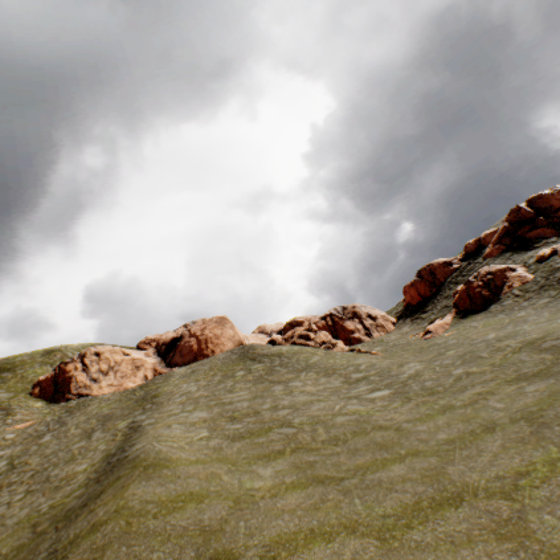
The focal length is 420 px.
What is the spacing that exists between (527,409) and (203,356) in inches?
1448

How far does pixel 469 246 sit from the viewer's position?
4820 centimetres

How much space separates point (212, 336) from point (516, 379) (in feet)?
117

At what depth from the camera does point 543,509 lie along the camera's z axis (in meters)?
9.44

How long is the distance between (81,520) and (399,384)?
51.5 ft

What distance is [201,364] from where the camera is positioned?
43.0 metres

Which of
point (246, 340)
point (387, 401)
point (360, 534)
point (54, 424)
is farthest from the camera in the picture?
point (246, 340)

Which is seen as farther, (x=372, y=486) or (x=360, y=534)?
(x=372, y=486)

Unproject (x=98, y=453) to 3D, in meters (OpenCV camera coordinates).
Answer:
(-9.97, 9.36, 23.90)

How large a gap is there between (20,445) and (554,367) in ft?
115

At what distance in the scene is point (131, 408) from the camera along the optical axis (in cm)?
3206

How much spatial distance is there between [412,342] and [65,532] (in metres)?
28.8

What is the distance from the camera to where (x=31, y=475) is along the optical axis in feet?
80.9

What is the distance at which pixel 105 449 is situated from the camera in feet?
78.8

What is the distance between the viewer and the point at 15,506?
20483 millimetres

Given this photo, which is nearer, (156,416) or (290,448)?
(290,448)

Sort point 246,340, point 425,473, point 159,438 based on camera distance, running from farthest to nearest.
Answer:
1. point 246,340
2. point 159,438
3. point 425,473

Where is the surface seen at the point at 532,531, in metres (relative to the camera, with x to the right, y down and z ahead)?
(4.84, 4.78, 8.91)

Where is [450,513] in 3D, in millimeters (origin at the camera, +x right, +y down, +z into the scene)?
(3794, 5157, 10264)

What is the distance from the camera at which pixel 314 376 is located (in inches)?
1153

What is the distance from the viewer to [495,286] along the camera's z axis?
35.8m

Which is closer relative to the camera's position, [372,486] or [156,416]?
[372,486]

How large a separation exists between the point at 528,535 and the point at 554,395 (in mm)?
7494
